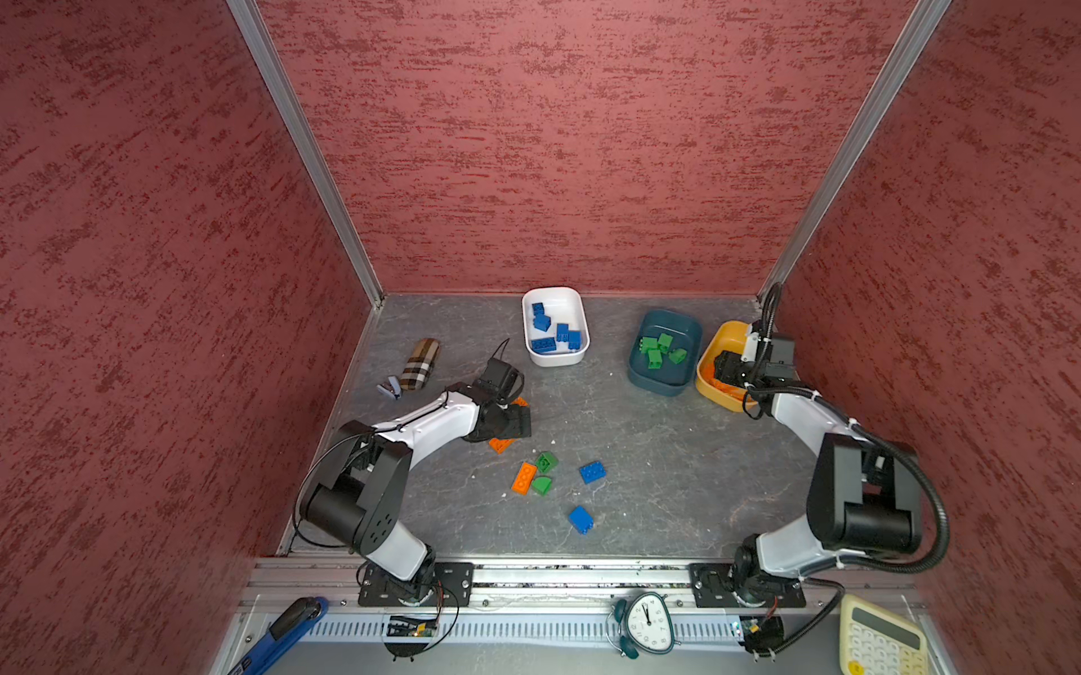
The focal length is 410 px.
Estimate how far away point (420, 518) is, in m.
0.842
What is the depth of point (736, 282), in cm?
123.0
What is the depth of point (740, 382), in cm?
82.4
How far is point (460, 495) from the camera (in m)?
0.869
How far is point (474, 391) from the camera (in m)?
0.686
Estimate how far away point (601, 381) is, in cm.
105.0
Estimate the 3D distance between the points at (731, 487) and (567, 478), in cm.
35.4
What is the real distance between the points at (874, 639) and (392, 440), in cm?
85.4
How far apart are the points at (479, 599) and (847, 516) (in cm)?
61.9
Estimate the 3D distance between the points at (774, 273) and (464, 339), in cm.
90.9
